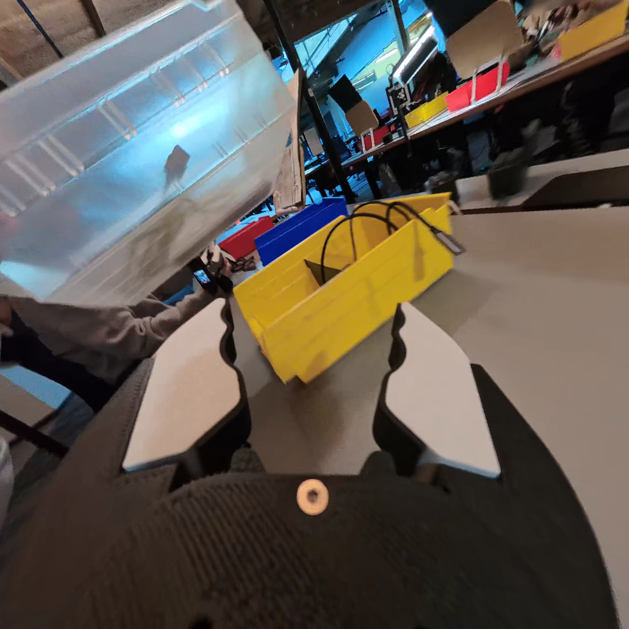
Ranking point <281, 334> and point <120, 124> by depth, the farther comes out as point <281, 334>.
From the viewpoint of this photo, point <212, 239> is 31.4 cm away.
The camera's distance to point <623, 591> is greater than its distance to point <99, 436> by 5.7 cm.
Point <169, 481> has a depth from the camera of 5.6 cm.
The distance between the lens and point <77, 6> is 299.3 cm.
